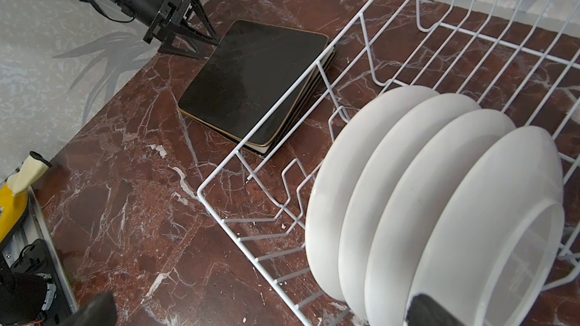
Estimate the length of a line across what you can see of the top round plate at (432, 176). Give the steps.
True size: about 16.4 cm
Edges: (369, 321), (480, 109)
Size in pixels = sqrt((480 - 369)^2 + (321 - 109)^2) = 239 px
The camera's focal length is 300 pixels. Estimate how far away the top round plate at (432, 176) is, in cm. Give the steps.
Depth = focal length * true size / size in pixels = 300 * 16.4 / 239 = 20.6 cm
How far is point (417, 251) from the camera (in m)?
0.187
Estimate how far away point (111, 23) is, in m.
0.651
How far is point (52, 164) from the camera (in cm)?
62.2
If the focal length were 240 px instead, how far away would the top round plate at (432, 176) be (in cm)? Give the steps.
Depth = focal length * true size / size in pixels = 240 * 16.4 / 239 = 16.5 cm
